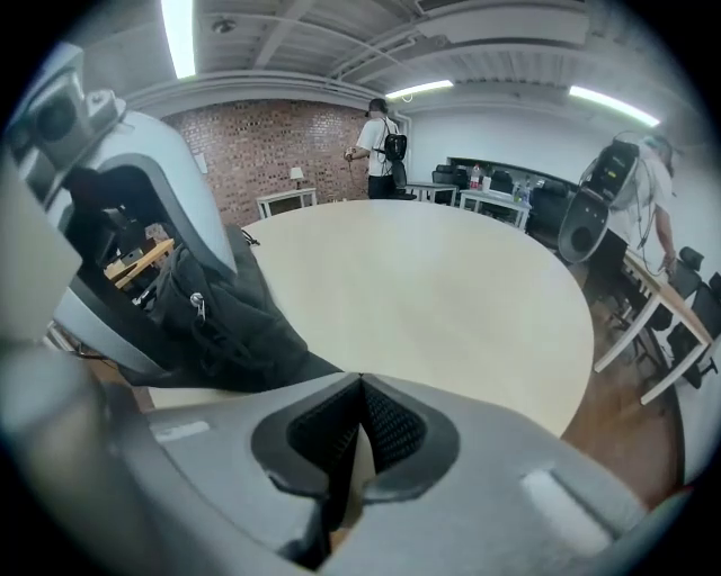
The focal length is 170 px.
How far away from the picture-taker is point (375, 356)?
153mm

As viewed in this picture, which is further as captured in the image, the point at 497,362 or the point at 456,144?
the point at 456,144

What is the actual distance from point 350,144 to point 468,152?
2530 millimetres

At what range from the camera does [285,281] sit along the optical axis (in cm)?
26.4

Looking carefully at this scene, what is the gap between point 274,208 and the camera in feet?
8.32

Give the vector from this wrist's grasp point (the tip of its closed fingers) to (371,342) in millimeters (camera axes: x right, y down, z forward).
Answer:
(14, 3, 60)

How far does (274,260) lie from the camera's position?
0.33 meters

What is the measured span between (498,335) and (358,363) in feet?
0.50

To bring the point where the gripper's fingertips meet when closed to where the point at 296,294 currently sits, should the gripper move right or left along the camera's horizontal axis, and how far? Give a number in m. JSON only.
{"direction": "left", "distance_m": 0.091}

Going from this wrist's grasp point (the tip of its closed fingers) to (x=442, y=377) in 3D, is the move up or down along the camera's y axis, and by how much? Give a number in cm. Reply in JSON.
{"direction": "down", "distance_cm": 2.5}

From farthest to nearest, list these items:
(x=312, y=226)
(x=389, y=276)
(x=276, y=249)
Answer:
(x=312, y=226)
(x=276, y=249)
(x=389, y=276)

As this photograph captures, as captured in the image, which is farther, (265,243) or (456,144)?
(456,144)

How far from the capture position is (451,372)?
0.13 m

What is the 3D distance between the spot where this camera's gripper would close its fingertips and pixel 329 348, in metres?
0.06

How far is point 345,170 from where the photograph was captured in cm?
310.1

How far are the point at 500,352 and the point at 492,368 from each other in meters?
0.02

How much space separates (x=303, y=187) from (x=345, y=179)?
959 mm

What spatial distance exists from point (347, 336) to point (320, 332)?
31 mm

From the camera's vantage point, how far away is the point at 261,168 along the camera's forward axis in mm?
2107

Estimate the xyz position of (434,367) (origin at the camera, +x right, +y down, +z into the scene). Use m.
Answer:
(0.062, 0.072, 0.138)

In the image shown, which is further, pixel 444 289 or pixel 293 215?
pixel 293 215

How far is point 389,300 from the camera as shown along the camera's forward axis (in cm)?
21.4

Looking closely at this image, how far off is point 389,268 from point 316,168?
3.38 m

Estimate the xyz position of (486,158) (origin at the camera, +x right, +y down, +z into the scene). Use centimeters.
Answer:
(255.7, -272.5, 260.1)

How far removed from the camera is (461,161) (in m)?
3.01

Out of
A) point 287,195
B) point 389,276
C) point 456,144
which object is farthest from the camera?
point 456,144

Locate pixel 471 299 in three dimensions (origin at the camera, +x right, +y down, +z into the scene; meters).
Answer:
(0.141, 0.017, 0.203)
